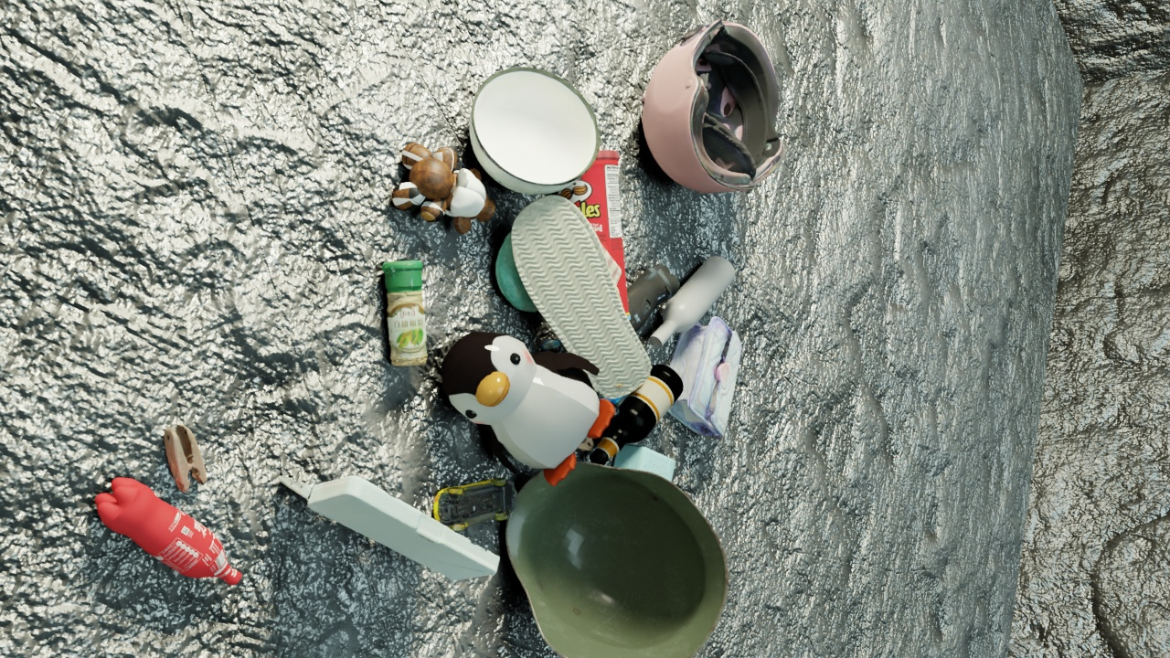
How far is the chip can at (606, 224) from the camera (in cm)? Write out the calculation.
Edge pixels: (615, 150), (626, 311)
Actual size parallel to the image plane ≈ 20.5 cm
Size in the image = √((626 − 615)² + (311 − 150)²) = 161 px
Focal length ≈ 840 px
Distance from the camera = focal length × actual size ÷ size in the image = 840 × 20.5 ÷ 161 = 107.0 cm
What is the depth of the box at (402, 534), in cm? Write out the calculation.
Edge pixels: (283, 475), (484, 575)
Actual size parallel to the image plane ≈ 21.9 cm
Size in the image = √((484 − 283)² + (575 − 475)²) = 225 px
Distance from the camera = focal length × actual size ÷ size in the image = 840 × 21.9 ÷ 225 = 81.8 cm
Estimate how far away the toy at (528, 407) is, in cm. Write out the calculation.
Edge pixels: (447, 353), (576, 461)
Actual size parallel to the image plane ≈ 19.3 cm
Size in the image = √((576 − 447)² + (461 − 353)²) = 168 px
Distance from the camera = focal length × actual size ÷ size in the image = 840 × 19.3 ÷ 168 = 96.5 cm
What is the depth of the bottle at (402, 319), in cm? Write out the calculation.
Edge pixels: (402, 260), (408, 366)
Actual size parallel to the image plane ≈ 11.2 cm
Size in the image = √((408 − 402)² + (366 − 260)²) = 106 px
Distance from the camera = focal length × actual size ÷ size in the image = 840 × 11.2 ÷ 106 = 88.8 cm
